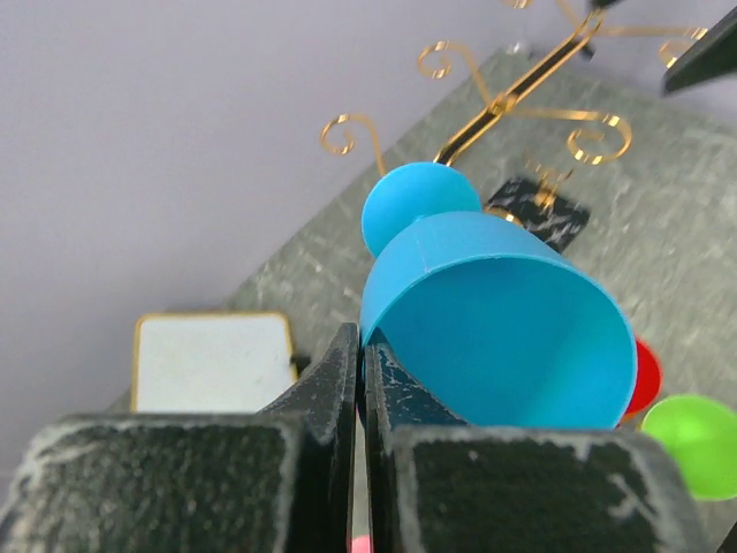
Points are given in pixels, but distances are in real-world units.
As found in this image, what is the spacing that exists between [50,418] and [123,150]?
16.86 inches

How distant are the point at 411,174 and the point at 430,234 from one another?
0.417 ft

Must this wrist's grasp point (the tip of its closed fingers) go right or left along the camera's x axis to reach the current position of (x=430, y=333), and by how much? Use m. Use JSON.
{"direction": "right", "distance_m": 0.024}

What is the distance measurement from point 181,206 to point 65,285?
0.578 feet

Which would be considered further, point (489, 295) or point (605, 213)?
point (605, 213)

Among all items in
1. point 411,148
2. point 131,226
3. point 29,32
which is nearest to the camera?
point 29,32

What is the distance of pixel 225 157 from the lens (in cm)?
63.0

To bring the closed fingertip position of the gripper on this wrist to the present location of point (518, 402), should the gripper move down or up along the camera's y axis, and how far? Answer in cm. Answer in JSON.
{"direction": "down", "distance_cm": 2.8}

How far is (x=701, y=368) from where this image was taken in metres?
0.545

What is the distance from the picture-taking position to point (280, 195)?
0.738 meters

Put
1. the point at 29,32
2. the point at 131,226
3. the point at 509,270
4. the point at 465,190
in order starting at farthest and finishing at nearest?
the point at 131,226
the point at 29,32
the point at 465,190
the point at 509,270

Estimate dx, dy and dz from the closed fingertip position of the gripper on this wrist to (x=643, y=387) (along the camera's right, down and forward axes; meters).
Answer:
(0.262, 0.085, 0.277)

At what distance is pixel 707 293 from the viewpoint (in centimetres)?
58.7

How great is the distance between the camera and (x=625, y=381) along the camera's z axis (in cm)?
13.6

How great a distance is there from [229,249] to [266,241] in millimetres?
70

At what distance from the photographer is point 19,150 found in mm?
459

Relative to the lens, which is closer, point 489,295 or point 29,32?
point 489,295

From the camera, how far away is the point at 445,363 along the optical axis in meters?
0.182

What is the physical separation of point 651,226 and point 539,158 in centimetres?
20.9

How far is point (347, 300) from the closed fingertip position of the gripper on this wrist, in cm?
56.9

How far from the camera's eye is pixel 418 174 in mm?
266

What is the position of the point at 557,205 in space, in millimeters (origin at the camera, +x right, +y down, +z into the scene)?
(291, -113, 686)

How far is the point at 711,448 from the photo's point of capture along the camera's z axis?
0.411 meters

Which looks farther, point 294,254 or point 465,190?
point 294,254

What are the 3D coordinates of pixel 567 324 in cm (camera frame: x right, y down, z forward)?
(7.0, 1.6, 15.8)

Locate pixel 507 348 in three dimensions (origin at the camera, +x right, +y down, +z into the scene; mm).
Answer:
(55, 27, 178)

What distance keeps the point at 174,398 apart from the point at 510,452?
61.2 centimetres
